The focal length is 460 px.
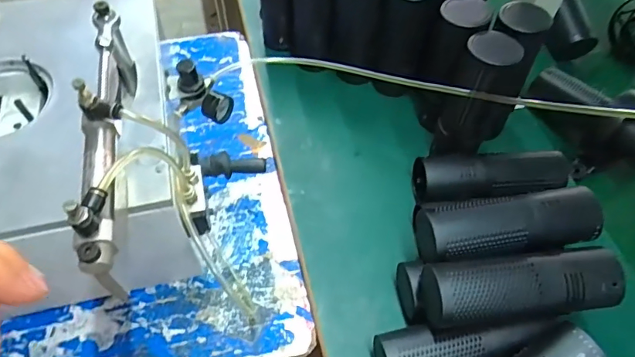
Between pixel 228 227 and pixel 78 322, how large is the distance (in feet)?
0.596

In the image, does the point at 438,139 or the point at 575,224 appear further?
the point at 438,139

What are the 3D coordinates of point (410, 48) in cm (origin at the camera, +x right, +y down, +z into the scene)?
(11.2, -15.6, 55.0)

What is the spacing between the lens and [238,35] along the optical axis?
0.719 m

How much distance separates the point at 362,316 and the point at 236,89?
37.2 centimetres

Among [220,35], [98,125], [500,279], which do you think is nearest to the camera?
[98,125]

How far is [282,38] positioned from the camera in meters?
0.665

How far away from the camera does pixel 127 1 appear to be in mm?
496

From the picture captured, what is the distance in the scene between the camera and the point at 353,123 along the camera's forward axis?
2.020 ft

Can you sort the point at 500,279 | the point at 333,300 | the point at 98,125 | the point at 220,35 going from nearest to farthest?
1. the point at 98,125
2. the point at 500,279
3. the point at 333,300
4. the point at 220,35

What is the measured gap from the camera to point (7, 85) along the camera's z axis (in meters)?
0.471

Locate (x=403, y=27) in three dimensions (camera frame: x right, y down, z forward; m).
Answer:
(0.101, -0.177, 0.537)

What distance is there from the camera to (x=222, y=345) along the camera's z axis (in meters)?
0.459

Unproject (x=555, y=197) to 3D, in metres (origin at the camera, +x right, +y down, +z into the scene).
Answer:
(0.224, 0.018, 0.430)

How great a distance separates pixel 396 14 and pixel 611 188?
33.6 cm

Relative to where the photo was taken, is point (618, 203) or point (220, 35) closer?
point (618, 203)

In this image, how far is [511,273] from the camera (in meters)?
0.387

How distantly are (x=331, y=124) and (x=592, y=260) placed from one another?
1.122 ft

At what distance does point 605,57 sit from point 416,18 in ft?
1.289

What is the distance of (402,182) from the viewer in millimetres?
543

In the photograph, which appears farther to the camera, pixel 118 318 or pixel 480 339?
pixel 118 318

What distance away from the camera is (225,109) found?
1.655ft

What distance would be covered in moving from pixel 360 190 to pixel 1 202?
0.350m
